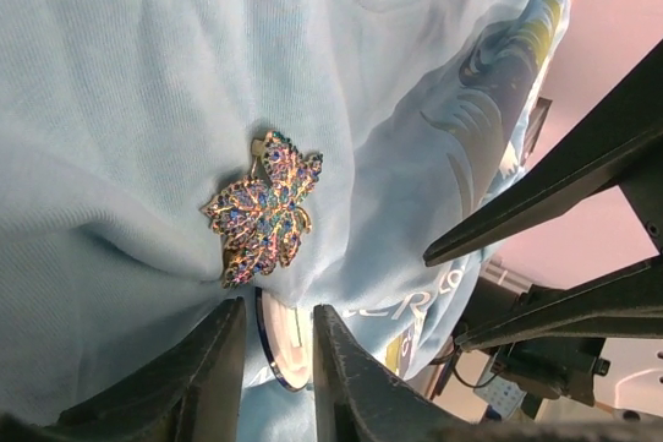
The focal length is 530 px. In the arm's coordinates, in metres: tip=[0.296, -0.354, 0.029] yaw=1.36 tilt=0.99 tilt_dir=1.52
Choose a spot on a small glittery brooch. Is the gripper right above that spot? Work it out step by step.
Small glittery brooch: at (261, 219)
Spot straight below the gripper: (263, 301)
Error right in the image ≈ 0.004 m
Error up in the image ≈ 0.026 m
Image right, in the arm's axes = (cos(yaw), sin(yaw)) = (cos(1.36), sin(1.36)) = (0.209, 0.978)
Image up, in the arm's axes = (-sin(yaw), cos(yaw)) = (-0.978, 0.209)
Move = error right × image right + error up × image up = 0.004 × (0.209, 0.978) + 0.026 × (-0.978, 0.209) = (-0.025, 0.009) m
Target = tip + move = (0.296, -0.354) + (-0.025, 0.009) = (0.271, -0.345) m
Distance to move = √((-0.025)² + 0.009²) = 0.027 m
Lined up (within 0.02 m)? 0.027 ≥ 0.02, so no
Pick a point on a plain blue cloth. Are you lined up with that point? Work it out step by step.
Plain blue cloth: at (40, 74)
Spot straight below the gripper: (263, 301)
Error right in the image ≈ -0.039 m
Error up in the image ≈ 0.082 m
Image right, in the arm's axes = (cos(yaw), sin(yaw)) = (cos(1.36), sin(1.36)) = (0.209, 0.978)
Image up, in the arm's axes = (-sin(yaw), cos(yaw)) = (-0.978, 0.209)
Move = error right × image right + error up × image up = -0.039 × (0.209, 0.978) + 0.082 × (-0.978, 0.209) = (-0.088, -0.021) m
Target = tip + move = (0.296, -0.354) + (-0.088, -0.021) = (0.208, -0.375) m
Distance to move = √((-0.088)² + (-0.021)²) = 0.090 m
Lined up (within 0.02 m)? 0.090 ≥ 0.02, so no
